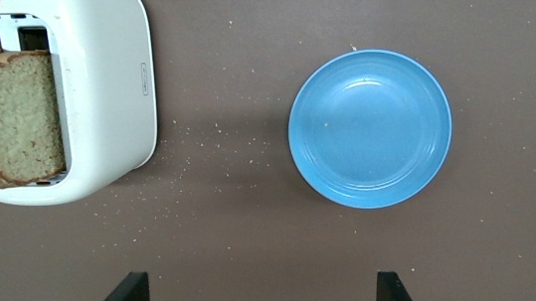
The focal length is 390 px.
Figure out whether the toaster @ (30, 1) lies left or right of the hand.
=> left
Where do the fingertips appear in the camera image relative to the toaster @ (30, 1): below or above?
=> below
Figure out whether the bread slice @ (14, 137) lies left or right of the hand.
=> left
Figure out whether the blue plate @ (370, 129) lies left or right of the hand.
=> right
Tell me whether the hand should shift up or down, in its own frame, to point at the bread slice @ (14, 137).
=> up
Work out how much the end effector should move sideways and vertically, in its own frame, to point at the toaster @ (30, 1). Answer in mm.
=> left 203 mm and up 158 mm
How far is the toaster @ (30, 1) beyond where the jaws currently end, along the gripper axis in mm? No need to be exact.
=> 164 mm
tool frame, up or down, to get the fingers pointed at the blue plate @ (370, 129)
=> up
